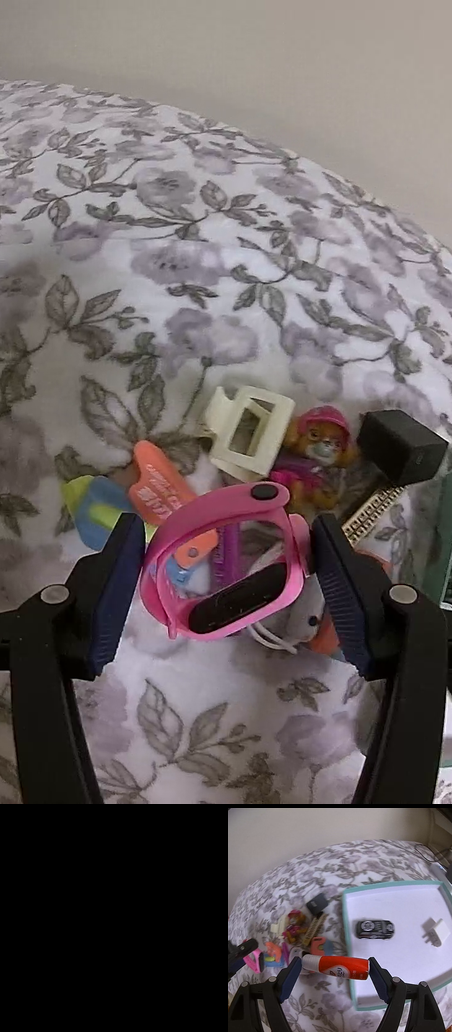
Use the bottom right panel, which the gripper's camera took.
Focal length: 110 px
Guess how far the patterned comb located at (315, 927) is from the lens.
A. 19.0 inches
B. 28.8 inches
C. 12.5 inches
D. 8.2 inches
D.
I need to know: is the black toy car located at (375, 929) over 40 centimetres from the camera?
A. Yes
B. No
B.
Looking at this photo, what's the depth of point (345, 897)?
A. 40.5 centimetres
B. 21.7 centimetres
B.
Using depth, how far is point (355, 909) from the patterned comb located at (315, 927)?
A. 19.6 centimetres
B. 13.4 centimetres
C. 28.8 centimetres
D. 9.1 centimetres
D.
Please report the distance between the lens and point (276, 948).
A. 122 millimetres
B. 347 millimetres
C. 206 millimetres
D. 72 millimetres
C.
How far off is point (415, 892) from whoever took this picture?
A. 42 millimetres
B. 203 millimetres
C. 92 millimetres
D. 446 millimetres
B.
